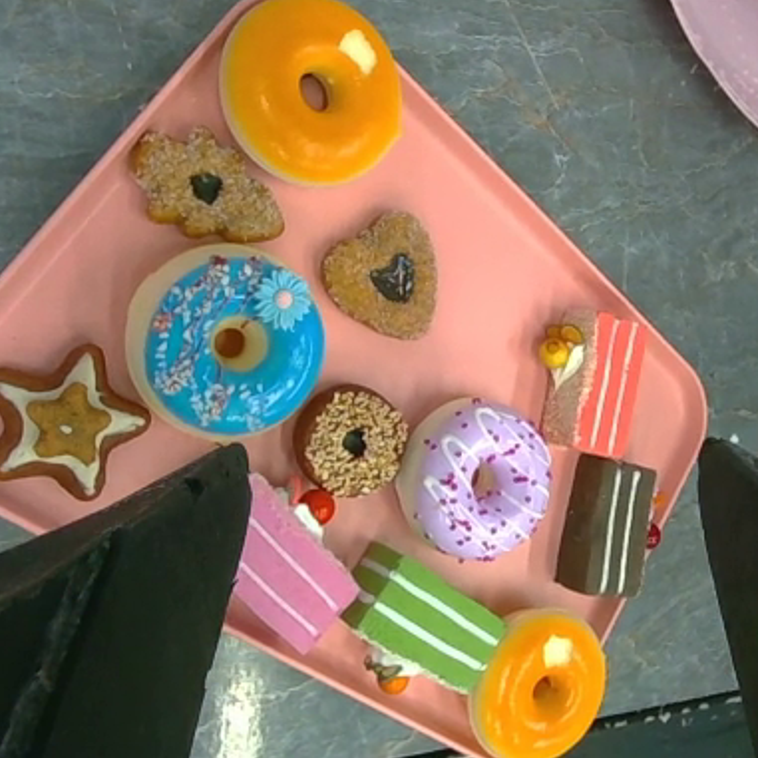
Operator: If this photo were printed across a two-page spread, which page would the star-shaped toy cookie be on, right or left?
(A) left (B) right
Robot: (A) left
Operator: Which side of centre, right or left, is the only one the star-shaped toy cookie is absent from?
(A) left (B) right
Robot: (B) right
